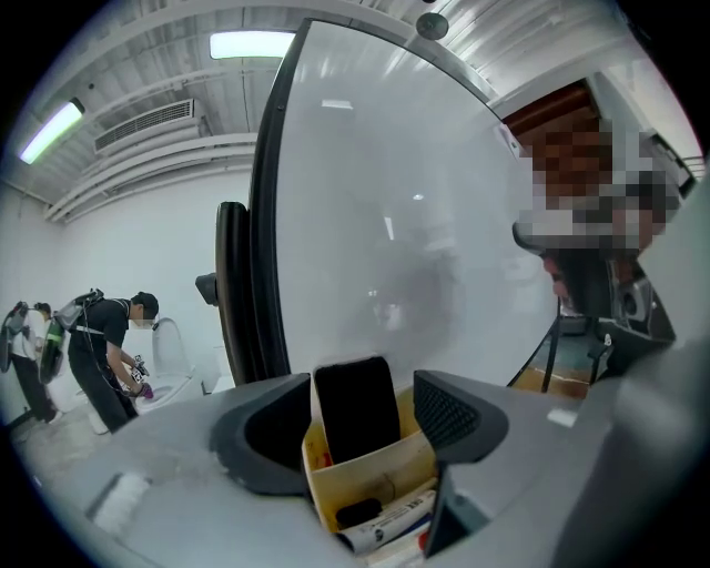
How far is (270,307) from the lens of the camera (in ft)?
0.329

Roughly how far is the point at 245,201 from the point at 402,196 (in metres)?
2.026

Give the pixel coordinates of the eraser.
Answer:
[353,402]

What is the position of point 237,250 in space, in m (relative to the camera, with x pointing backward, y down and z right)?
(-0.089, -0.022, -0.074)

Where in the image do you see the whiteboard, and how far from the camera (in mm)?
(421, 199), 158 mm

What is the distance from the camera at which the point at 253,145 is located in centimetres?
117.9

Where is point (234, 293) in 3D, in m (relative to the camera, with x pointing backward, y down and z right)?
(-0.087, 0.004, -0.074)

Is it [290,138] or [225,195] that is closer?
[290,138]

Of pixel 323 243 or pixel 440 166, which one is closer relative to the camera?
pixel 323 243

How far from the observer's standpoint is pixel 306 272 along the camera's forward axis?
0.385ft

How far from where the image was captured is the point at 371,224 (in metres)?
0.136

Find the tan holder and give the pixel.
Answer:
(373,472)

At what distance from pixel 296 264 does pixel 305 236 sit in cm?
2.2

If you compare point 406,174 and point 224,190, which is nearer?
point 406,174

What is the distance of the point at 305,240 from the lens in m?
0.120

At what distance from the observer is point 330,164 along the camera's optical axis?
0.395 ft

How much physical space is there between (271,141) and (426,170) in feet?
0.539

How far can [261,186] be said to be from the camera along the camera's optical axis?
0.098m

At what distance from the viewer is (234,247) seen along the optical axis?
87 mm

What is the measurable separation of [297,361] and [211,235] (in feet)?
6.693
